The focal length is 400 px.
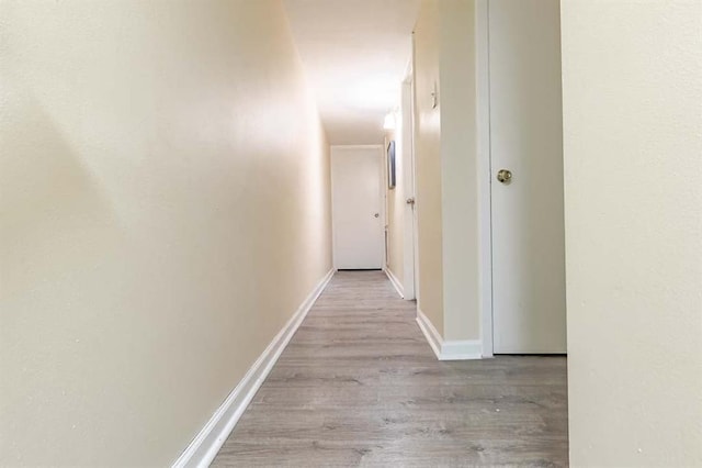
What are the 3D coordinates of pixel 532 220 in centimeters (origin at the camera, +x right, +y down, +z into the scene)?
(85, -6, 188)

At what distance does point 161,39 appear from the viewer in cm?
91

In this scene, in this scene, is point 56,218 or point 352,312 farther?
point 352,312

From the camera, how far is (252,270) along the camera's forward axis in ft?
5.34

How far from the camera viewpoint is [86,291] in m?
0.64

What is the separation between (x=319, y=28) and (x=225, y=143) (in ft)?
5.35

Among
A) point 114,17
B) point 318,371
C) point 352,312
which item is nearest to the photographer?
point 114,17

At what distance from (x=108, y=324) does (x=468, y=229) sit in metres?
1.56

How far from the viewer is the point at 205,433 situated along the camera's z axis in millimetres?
1069

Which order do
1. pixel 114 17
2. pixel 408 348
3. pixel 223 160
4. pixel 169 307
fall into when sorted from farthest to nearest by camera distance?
pixel 408 348
pixel 223 160
pixel 169 307
pixel 114 17

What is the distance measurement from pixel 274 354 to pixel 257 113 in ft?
3.62

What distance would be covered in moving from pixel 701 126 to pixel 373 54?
9.19 ft

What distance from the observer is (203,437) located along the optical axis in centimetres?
105

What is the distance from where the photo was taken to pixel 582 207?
704 mm

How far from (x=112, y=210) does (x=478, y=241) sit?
1.56 metres

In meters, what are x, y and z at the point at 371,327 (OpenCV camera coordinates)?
(0.13, 0.60, 2.56)

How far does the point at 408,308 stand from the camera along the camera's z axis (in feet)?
10.4

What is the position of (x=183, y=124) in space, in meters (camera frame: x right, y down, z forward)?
(-0.42, -0.28, 1.02)

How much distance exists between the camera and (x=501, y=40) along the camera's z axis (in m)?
1.84

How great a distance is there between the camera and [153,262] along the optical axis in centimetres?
86

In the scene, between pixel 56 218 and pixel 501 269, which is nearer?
pixel 56 218

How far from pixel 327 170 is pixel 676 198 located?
4.96 meters
